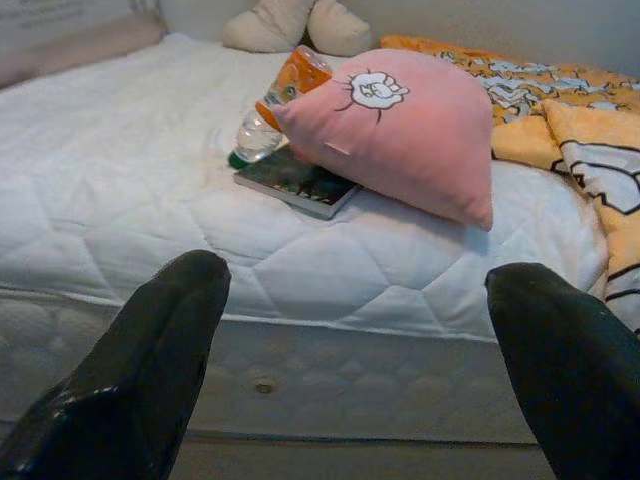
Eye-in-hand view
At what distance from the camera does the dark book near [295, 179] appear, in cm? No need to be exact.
52
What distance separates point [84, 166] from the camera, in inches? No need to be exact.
21
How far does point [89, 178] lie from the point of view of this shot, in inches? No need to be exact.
20
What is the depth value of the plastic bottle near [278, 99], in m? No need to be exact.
0.51
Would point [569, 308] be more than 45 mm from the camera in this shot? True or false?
True.
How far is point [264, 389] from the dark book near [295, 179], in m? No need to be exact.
0.26
